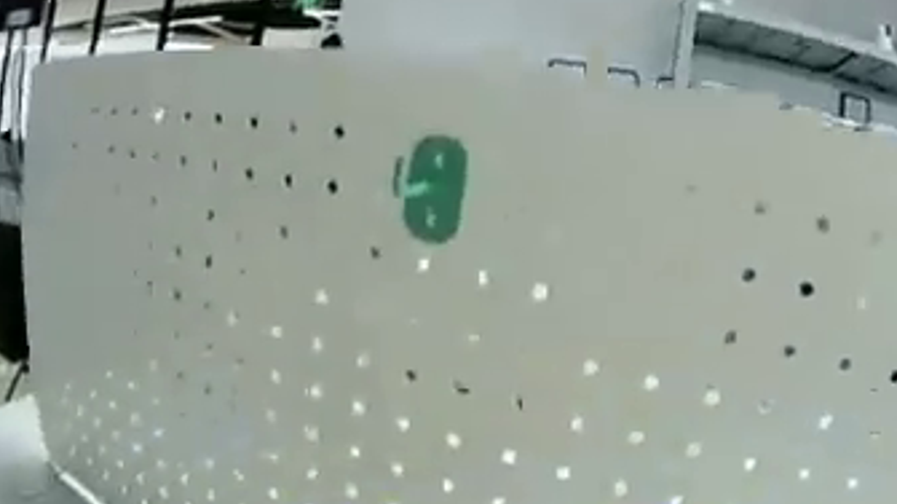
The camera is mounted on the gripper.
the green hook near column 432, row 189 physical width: 32 mm.
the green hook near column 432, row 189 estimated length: 45 mm.
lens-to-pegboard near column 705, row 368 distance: 208 mm.
